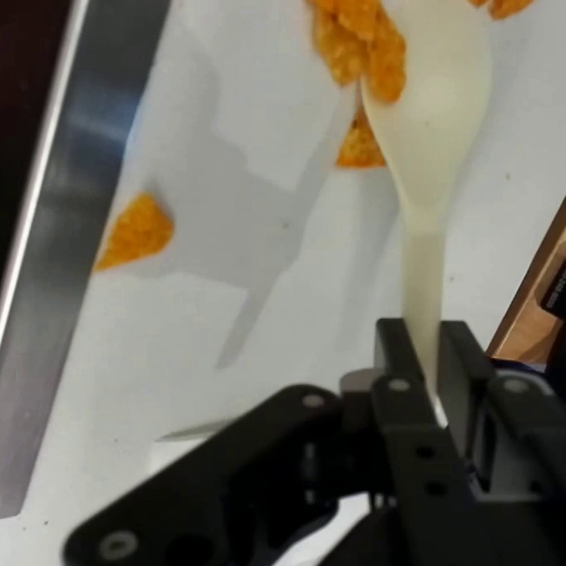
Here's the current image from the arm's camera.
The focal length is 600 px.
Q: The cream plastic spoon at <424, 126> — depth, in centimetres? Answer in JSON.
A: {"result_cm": 17.3}
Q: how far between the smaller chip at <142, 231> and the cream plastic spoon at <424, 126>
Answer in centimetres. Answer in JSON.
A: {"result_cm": 8.5}
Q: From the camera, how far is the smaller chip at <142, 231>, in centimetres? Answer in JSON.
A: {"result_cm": 14.6}
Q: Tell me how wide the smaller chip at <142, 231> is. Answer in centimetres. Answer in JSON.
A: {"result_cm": 1.2}
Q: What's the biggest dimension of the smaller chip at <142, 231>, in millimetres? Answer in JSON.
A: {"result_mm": 19}
